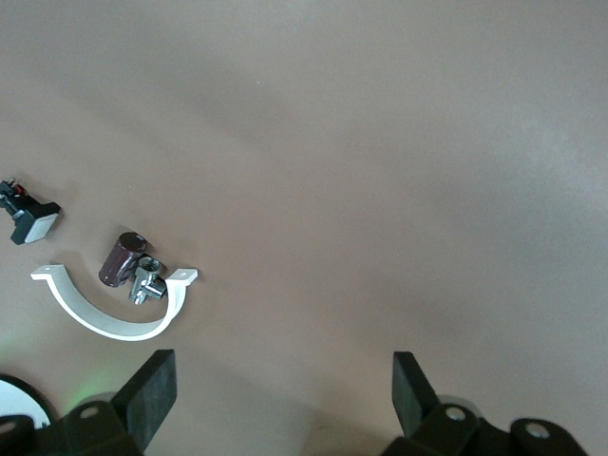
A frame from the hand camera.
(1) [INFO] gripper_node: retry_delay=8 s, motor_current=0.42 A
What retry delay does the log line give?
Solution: The log line gives a retry delay of 8 s.
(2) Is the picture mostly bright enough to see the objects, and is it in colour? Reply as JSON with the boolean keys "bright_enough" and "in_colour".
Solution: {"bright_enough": true, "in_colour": true}
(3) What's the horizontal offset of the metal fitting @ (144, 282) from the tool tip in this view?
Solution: 6.6 inches left.
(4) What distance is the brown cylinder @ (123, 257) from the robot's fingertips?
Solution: 11.3 inches.
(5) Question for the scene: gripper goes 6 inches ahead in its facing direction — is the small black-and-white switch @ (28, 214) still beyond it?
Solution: Yep.
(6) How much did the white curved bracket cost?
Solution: The photo can't show what the white curved piece cost, so I can't tell.
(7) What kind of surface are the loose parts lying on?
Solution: A plain, smooth greyish-beige surface.
